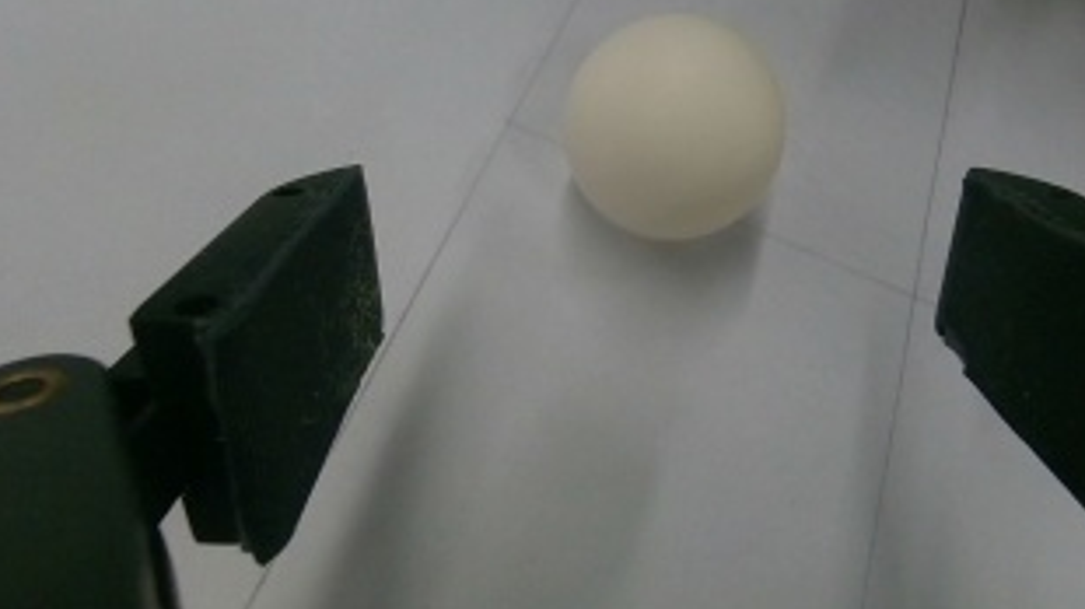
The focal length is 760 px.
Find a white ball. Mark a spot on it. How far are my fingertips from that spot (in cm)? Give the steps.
Where the fingertips would meet: at (645, 247), depth ~ 10.8 cm
White ball: at (677, 96), depth ~ 12.1 cm
Ahead = object depth - fingertip depth = 12.1 - 10.8 = 1.3 cm
Right of the fingertips ~ 0.6 cm
Down from the fingertips ~ -2.5 cm
Total distance = sqrt(ahead**2 + right**2 + down**2) = sqrt(1.3**2 + 0.6**2 + (-2.5)**2) = 2.9 cm
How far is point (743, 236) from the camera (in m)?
0.157
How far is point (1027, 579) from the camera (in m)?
0.135
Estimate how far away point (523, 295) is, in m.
0.141
